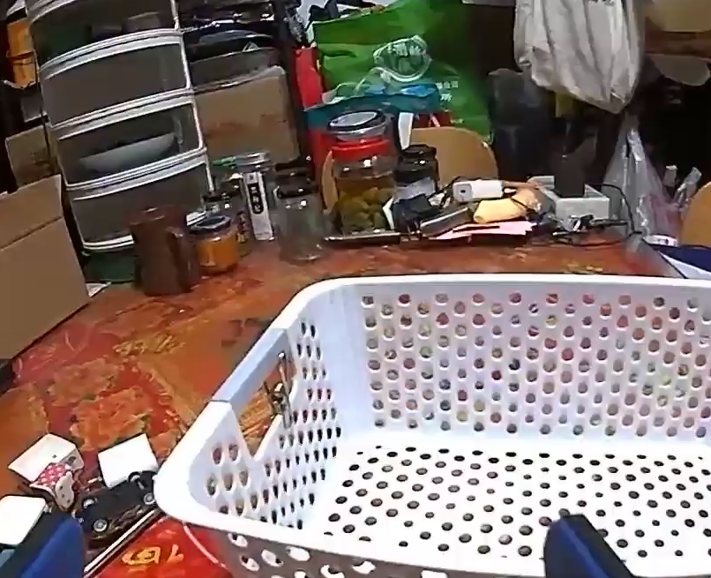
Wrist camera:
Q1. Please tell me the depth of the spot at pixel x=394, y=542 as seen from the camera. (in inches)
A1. It's roughly 11.4 in from the lens.

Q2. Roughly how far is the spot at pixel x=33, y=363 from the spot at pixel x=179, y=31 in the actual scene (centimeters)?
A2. About 56.6 cm.

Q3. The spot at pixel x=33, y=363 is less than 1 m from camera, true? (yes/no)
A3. yes

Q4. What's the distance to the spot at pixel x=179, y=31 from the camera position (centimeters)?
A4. I'd say 79.8 cm.

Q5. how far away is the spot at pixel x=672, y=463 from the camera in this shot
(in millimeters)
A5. Looks like 305 mm.

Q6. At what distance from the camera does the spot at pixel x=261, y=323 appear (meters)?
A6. Depth: 0.622 m.

